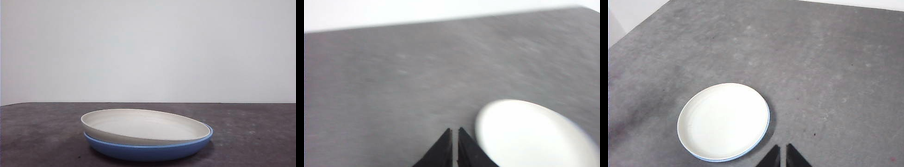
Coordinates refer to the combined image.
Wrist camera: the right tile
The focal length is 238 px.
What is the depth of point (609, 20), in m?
1.336
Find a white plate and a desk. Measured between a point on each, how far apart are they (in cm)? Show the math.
White plate: at (723, 120), depth ≈ 55.8 cm
Desk: at (847, 74), depth ≈ 62.2 cm
Gap in the image plane ≈ 32.6 cm
Depth gap = 62.2 - 55.8 = 6.4 cm
Total distance = √(gap in the image plane² + depth gap²) = √(32.6² + 6.4²) = 33.2 cm
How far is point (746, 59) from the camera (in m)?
0.704
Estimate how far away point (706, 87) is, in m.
0.649
